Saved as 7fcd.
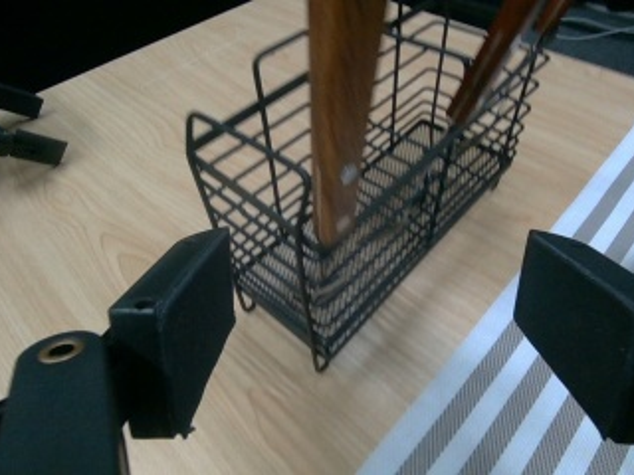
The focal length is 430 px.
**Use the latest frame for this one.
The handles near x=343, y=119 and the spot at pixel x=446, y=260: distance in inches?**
approx 8.4 in

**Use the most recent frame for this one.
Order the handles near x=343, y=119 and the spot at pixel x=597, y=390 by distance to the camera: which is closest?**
Looks like the spot at pixel x=597, y=390.

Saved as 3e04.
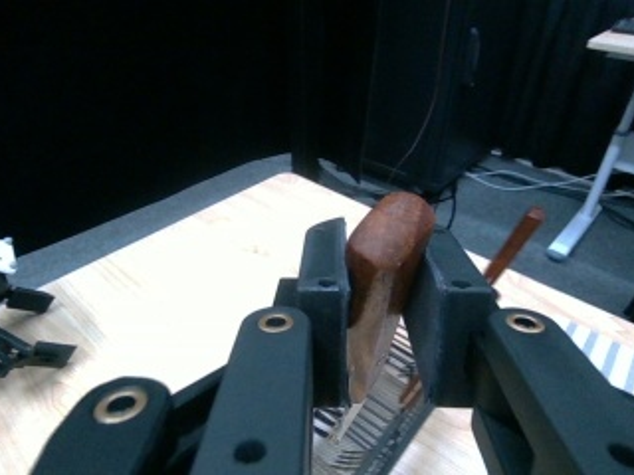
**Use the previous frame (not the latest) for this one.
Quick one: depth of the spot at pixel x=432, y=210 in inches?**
About 9.8 in from the camera.

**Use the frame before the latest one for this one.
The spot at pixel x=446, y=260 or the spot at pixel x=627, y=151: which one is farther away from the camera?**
It would be the spot at pixel x=627, y=151.

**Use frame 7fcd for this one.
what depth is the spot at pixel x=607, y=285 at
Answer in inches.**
2.8 in.

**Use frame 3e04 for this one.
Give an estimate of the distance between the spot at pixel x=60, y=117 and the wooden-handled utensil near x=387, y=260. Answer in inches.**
Straight line: 50.7 in.

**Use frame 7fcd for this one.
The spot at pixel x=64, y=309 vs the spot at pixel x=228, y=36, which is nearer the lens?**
The spot at pixel x=64, y=309 is the nearer one.

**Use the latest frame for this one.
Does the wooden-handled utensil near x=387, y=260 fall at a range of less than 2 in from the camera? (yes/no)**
No

